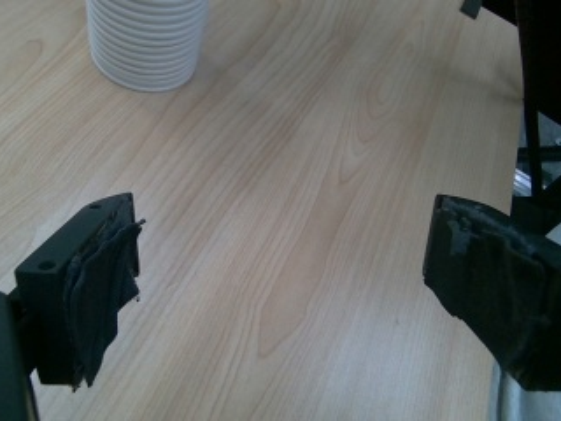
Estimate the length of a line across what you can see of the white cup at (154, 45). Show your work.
Real span ≈ 6.9 cm
Edges: (90, 45), (198, 45)
Apparent span = 198 − 90 = 108 px
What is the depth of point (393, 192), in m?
0.27
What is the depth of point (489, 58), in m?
0.39
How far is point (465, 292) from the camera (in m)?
0.07
